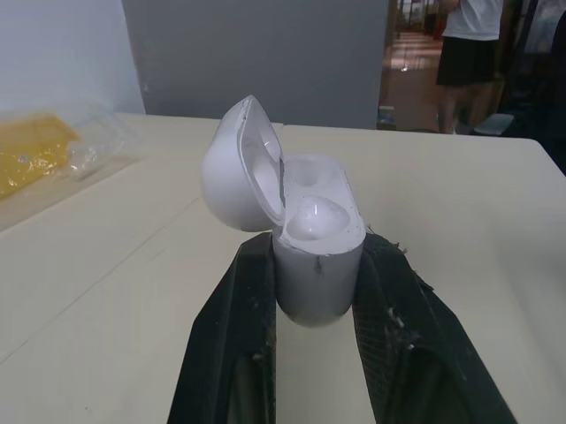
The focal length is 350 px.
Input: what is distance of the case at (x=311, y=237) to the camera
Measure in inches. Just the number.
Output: 3.0
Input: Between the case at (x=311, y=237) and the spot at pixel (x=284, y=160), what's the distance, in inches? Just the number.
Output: 1.4
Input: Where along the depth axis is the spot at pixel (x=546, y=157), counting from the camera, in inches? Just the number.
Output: 17.4
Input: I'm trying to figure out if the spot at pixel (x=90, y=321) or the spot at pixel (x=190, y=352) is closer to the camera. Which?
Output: spot at pixel (x=190, y=352)
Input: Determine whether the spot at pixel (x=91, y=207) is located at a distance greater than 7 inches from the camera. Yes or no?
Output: yes
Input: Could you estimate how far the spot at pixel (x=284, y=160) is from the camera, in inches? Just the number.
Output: 4.2
